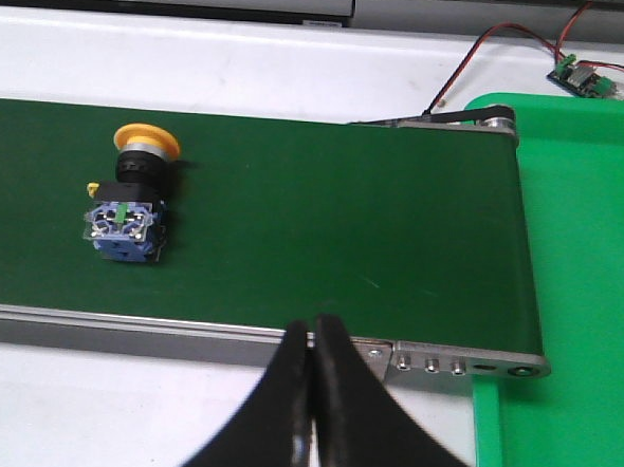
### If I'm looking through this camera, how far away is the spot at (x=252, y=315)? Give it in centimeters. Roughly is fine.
About 28 cm

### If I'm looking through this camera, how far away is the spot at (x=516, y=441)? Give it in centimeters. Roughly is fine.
About 31 cm

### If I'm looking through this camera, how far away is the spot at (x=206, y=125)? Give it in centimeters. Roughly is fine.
About 35 cm

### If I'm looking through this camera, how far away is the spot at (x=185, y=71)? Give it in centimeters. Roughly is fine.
About 47 cm

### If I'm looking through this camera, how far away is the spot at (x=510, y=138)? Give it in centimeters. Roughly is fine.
About 34 cm

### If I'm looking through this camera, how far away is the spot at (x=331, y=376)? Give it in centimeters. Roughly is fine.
About 9 cm

